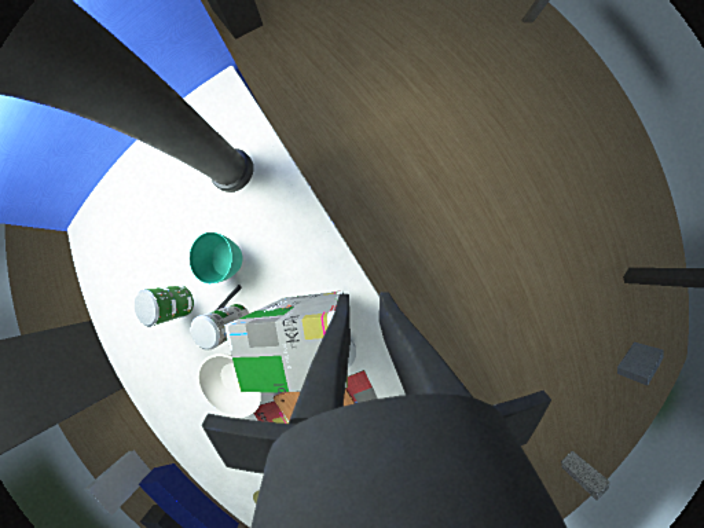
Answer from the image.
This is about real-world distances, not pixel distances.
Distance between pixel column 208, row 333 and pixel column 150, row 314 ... 5.2 in
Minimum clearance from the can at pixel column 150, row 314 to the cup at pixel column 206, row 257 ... 2.6 in
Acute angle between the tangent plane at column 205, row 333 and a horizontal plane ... 0°
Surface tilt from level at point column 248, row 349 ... 0°
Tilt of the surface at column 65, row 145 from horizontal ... 90°
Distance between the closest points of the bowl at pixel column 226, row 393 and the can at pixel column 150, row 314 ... 3.8 in
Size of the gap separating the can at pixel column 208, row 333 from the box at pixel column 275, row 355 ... 2.7 in
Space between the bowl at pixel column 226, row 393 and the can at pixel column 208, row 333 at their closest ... 1.4 in
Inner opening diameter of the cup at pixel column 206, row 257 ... 3.4 in
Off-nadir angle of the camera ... 1°
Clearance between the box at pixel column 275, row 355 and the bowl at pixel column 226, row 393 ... 3.3 in
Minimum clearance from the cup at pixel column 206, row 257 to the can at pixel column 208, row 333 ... 1.7 in
